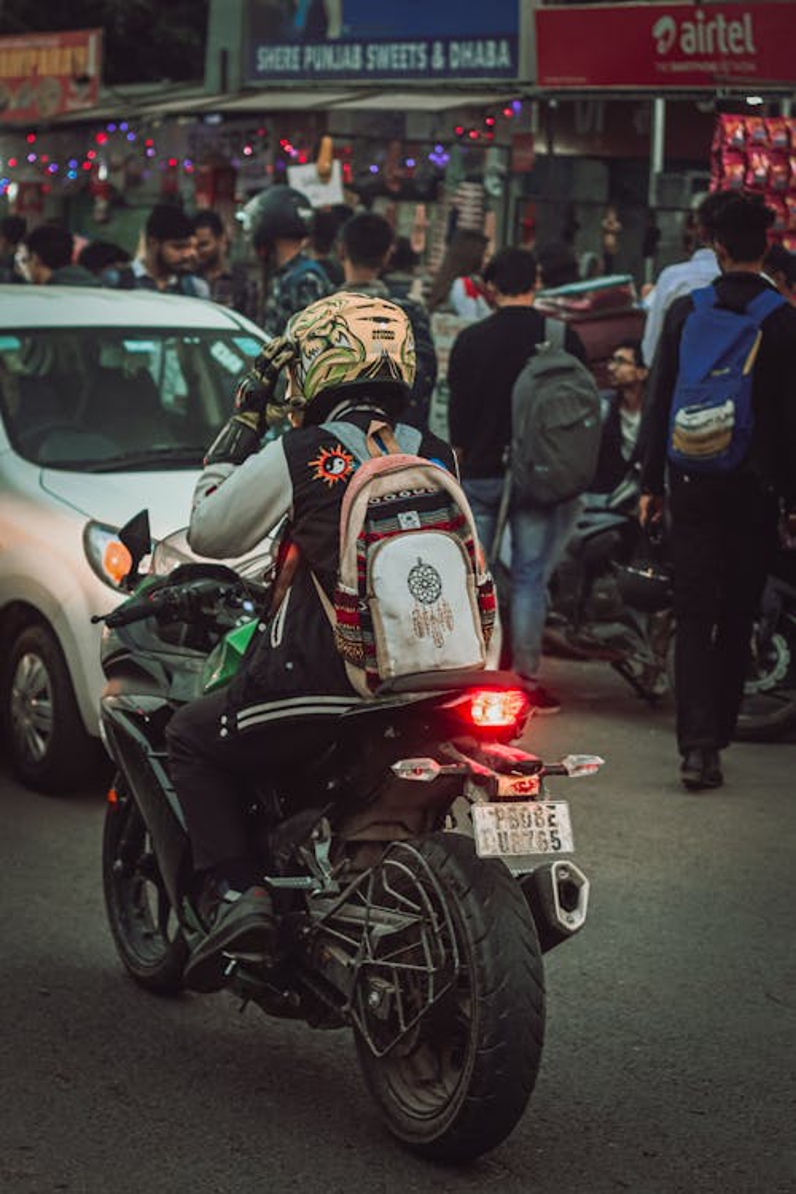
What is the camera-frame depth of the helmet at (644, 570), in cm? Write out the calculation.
Edges: (641, 532), (652, 613)
True size across the view ≈ 34.8 cm
Size in the image = sqrt((652 - 641)^2 + (613 - 532)^2) = 82 px
Focal length ≈ 2210 px
Distance from the camera = focal length * true size / size in the image = 2210 * 34.8 / 82 = 937.9 cm
